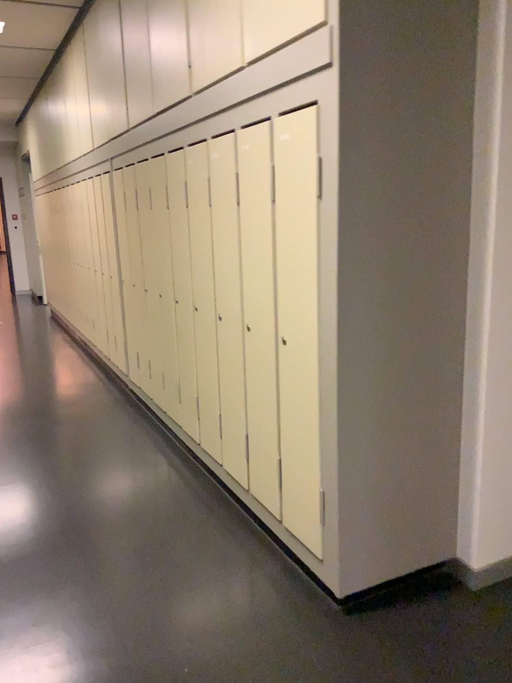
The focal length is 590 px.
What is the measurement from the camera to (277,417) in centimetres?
234

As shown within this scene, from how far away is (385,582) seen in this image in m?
2.26

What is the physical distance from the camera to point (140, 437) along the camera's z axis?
3.92 m

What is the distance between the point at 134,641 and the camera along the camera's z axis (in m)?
2.03

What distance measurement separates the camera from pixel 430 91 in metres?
1.90

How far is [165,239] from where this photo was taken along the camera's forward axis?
3.40 metres

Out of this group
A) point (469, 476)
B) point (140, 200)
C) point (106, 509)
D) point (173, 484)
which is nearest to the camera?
point (469, 476)

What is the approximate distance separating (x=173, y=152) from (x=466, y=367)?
193 centimetres

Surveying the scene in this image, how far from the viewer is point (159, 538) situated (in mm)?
2674

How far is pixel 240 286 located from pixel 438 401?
934 millimetres

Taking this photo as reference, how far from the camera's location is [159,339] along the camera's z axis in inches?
148

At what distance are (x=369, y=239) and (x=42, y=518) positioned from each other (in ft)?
6.80

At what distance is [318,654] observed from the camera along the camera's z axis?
195 centimetres

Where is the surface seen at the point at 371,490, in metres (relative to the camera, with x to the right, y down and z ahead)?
(0.41, 0.53, 2.09)

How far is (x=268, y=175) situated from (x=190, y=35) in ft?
3.31

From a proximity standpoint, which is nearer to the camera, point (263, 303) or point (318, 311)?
point (318, 311)

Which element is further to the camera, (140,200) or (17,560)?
(140,200)

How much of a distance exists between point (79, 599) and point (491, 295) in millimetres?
1888

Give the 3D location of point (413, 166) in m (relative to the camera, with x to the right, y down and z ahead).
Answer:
(0.52, -0.57, 1.93)

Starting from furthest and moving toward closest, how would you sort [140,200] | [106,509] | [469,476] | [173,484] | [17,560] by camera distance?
[140,200] → [173,484] → [106,509] → [17,560] → [469,476]

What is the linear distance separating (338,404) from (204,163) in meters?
1.41

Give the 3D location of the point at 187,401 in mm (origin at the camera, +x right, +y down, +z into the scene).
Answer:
(-392, 343, 3392)

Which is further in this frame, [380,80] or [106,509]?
[106,509]
